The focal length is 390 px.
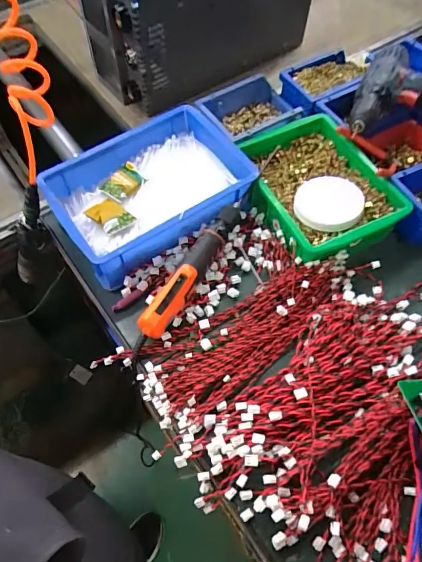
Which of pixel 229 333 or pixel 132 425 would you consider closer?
pixel 229 333

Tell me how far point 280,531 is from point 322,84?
0.785 meters

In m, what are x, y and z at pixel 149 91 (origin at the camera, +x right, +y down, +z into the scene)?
(-0.127, -0.359, 0.837)

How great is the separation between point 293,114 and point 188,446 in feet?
1.918

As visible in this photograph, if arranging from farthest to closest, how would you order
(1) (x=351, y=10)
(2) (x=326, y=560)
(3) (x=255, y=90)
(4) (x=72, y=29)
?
(1) (x=351, y=10) > (4) (x=72, y=29) > (3) (x=255, y=90) > (2) (x=326, y=560)

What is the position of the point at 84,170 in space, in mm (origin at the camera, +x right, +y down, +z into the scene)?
(-211, -174, 671)

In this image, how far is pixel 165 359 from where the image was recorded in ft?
1.788

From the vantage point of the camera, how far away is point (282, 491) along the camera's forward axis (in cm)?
44.5

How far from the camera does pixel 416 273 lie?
638 millimetres

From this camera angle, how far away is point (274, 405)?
0.494 meters

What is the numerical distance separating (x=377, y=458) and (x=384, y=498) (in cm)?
4.7

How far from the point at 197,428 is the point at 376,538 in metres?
0.243

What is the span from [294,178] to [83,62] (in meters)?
0.586

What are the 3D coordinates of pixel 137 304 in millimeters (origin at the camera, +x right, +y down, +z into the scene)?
(-116, 42, 600)

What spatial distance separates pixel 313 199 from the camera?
2.058ft

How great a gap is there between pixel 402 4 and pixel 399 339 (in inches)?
37.30

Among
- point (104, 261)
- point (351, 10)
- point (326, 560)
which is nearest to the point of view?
point (326, 560)

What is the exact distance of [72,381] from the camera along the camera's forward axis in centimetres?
128.6

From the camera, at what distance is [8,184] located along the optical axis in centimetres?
75.8

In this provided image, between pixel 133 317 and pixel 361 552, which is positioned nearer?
pixel 361 552

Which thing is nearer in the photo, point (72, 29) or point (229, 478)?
point (229, 478)

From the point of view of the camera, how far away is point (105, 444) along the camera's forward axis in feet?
3.911

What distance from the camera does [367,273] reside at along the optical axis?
622mm
